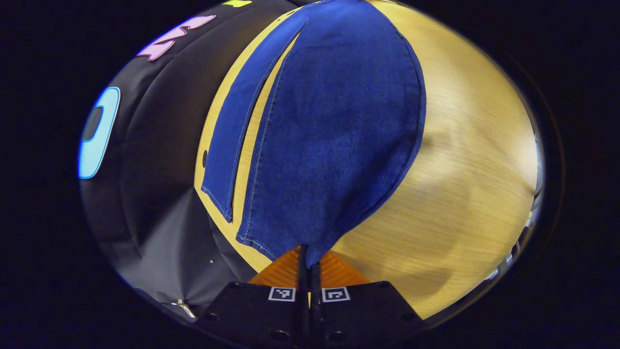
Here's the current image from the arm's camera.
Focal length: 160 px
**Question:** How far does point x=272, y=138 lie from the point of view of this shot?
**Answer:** Approx. 165 mm

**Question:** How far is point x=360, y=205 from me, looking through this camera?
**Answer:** Approx. 102 mm

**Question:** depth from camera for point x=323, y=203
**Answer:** Approx. 122 mm

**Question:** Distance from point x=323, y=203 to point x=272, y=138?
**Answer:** Approx. 99 mm

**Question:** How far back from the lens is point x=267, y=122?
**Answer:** Approx. 172 mm

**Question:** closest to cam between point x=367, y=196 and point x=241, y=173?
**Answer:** Point x=367, y=196

